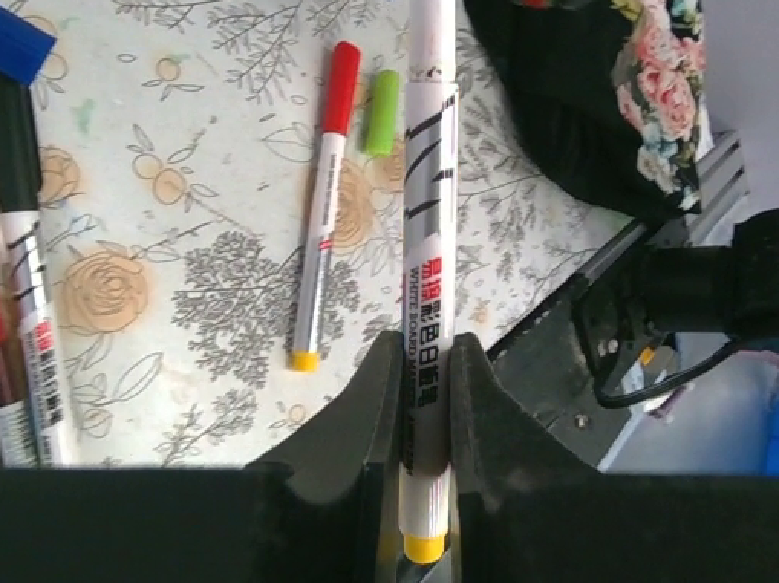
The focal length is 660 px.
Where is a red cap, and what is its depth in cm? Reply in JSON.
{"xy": [343, 72], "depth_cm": 28.4}
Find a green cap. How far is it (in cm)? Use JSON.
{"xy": [380, 140], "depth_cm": 30.0}
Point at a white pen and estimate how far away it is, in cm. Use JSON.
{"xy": [429, 83], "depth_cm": 11.3}
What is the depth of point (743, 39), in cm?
67.3
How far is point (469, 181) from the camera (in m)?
0.359
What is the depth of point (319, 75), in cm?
28.5
